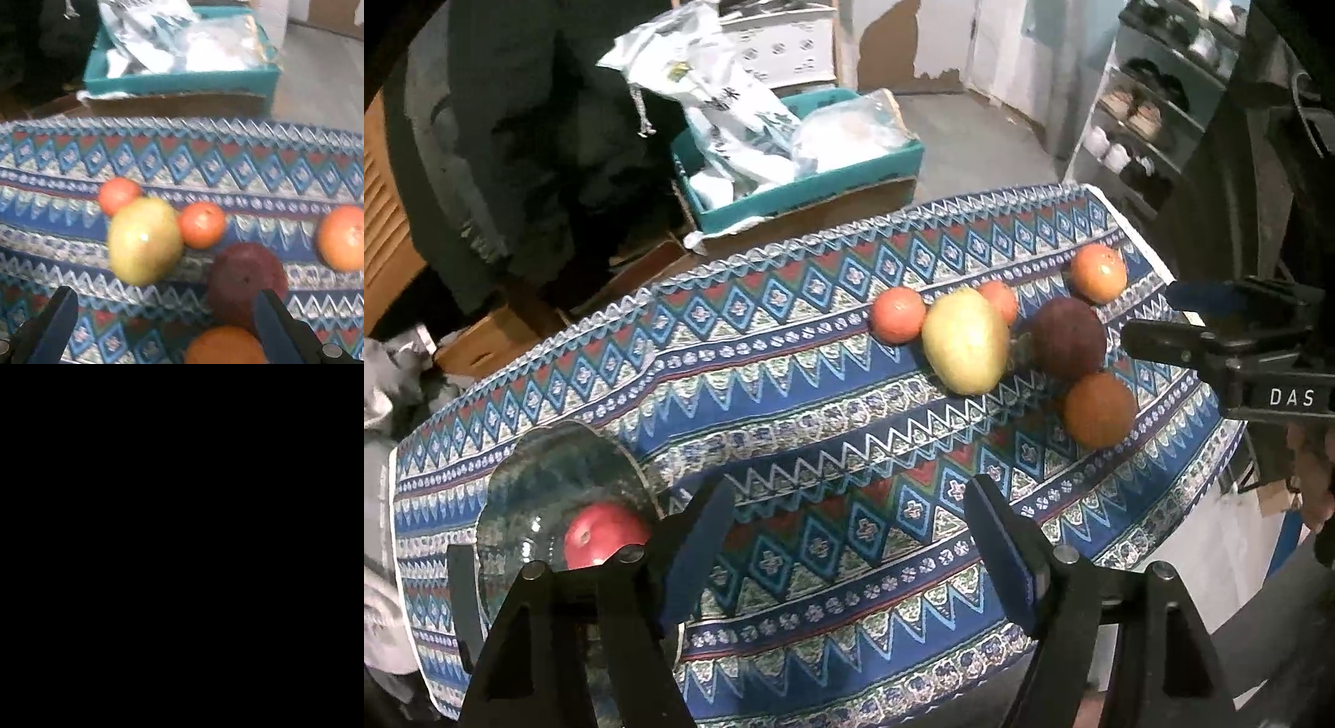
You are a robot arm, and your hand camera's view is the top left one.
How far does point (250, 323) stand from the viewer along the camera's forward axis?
202mm

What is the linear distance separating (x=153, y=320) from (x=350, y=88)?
1.166 metres

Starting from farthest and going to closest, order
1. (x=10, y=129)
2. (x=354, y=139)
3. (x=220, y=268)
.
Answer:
1. (x=10, y=129)
2. (x=354, y=139)
3. (x=220, y=268)

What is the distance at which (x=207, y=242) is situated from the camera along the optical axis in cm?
25.8

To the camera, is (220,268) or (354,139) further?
(354,139)

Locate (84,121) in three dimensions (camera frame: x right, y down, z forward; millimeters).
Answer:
(-128, -83, 357)

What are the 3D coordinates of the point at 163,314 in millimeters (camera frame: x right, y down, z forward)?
(-17, 124, 246)

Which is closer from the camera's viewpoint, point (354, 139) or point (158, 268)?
point (158, 268)

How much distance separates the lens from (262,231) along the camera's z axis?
28.8 centimetres

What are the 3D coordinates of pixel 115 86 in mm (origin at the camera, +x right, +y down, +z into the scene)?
(-113, -170, 471)

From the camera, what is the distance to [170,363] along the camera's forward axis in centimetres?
21.6

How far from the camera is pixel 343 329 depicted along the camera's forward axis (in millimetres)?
218

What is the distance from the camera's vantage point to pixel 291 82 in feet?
3.258

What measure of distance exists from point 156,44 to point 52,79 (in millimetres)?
450

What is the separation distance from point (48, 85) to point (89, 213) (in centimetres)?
67.6

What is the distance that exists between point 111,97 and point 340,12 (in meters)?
1.442

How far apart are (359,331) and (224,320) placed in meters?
0.148

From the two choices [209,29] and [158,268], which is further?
[209,29]

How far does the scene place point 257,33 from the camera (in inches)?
16.00

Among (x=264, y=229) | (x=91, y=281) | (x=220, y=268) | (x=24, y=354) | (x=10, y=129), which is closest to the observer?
(x=24, y=354)

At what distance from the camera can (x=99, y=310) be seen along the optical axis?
24.8 centimetres

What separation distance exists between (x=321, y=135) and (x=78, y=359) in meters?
0.373

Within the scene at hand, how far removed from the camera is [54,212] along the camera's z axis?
11.94 inches
